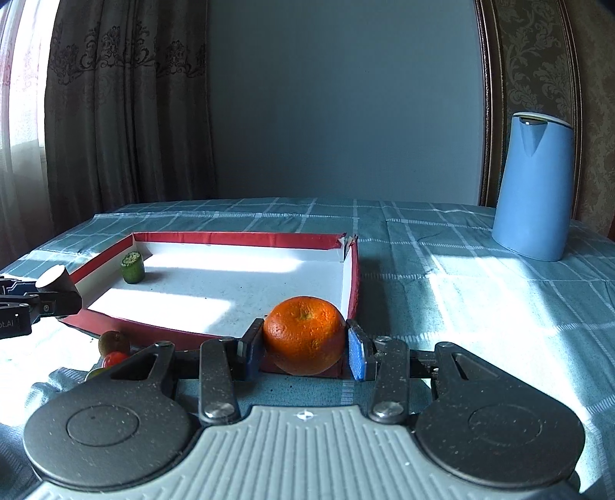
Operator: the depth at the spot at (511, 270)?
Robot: 31.2 centimetres.
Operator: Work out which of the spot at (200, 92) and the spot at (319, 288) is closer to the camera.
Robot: The spot at (319, 288).
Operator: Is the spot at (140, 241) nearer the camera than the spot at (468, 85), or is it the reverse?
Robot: The spot at (140, 241).
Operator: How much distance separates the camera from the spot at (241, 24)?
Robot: 101.3 centimetres.
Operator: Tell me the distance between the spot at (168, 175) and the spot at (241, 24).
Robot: 81.2 centimetres.
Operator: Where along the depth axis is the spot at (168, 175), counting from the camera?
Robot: 115.6 centimetres.
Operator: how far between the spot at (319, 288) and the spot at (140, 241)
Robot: 27.9 centimetres.
